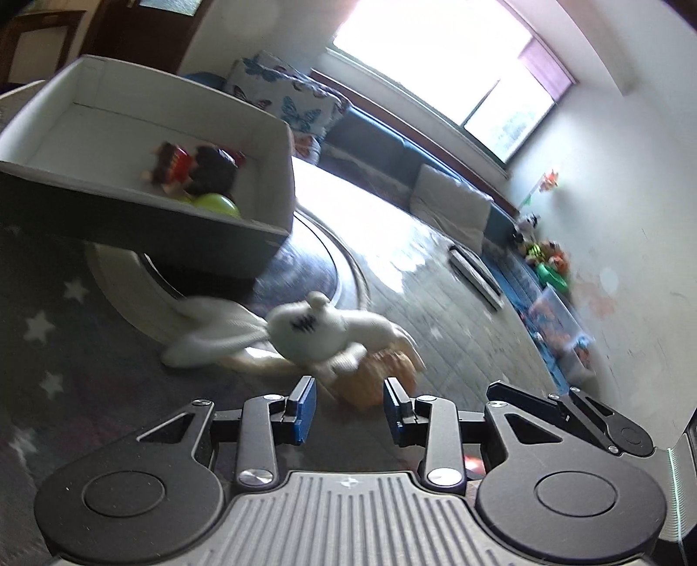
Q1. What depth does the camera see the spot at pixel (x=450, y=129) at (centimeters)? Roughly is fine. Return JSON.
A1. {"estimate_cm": 249}

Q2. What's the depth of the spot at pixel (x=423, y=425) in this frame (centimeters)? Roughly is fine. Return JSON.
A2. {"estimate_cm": 10}

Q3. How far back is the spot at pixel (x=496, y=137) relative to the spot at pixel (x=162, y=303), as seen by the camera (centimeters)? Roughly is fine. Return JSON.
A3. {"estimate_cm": 244}

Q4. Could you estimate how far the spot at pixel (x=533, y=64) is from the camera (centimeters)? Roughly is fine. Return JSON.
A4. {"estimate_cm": 207}

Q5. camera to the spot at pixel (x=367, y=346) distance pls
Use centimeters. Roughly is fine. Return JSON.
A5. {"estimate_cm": 25}

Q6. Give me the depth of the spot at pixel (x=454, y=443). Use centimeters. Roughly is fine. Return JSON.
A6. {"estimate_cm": 8}

